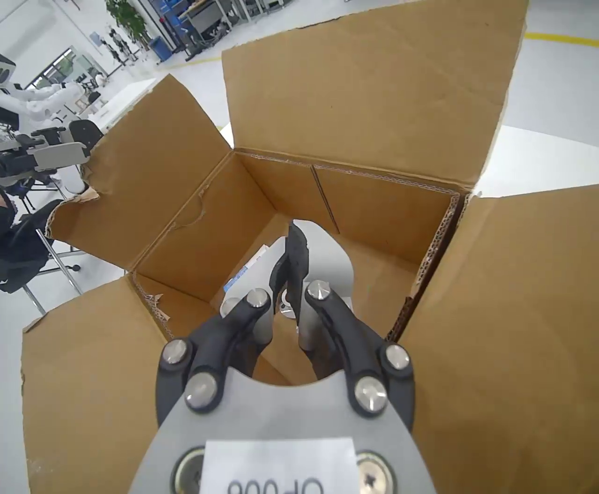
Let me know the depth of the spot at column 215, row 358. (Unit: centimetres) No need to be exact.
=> 7 cm.
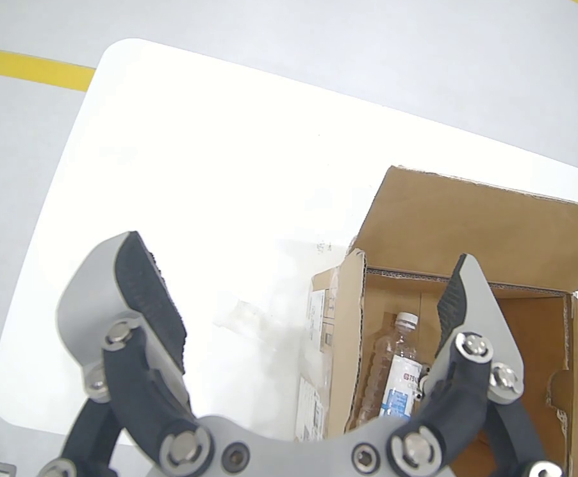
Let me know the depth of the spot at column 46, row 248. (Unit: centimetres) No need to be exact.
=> 42 cm.
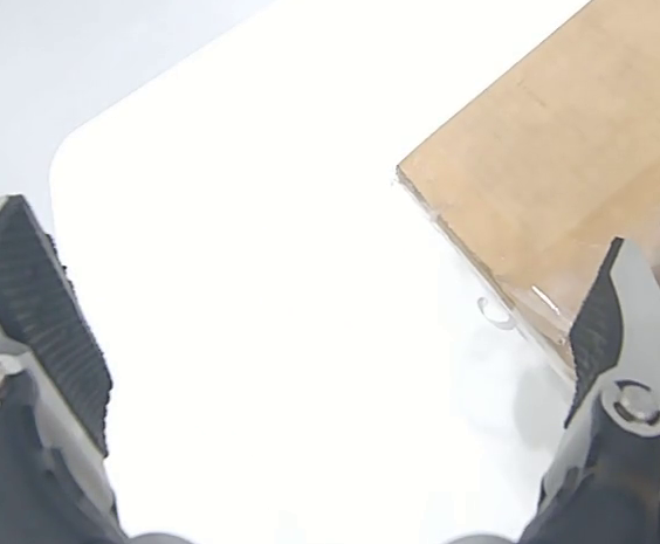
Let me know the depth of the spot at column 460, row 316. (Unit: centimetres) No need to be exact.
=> 42 cm.
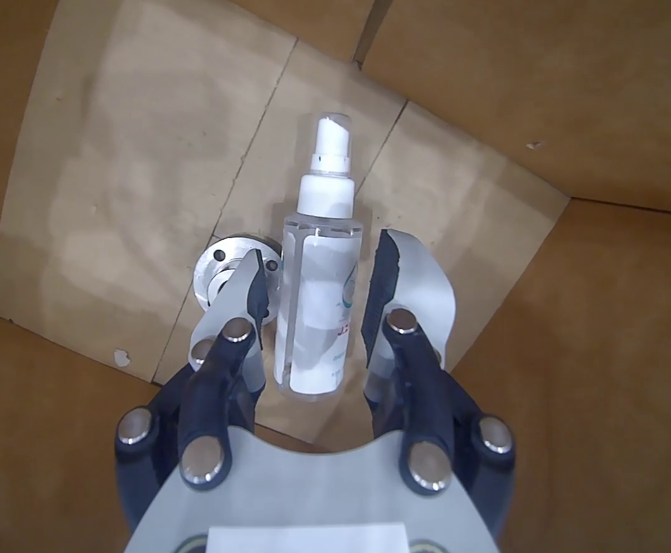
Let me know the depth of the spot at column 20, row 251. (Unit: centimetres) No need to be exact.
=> 16 cm.
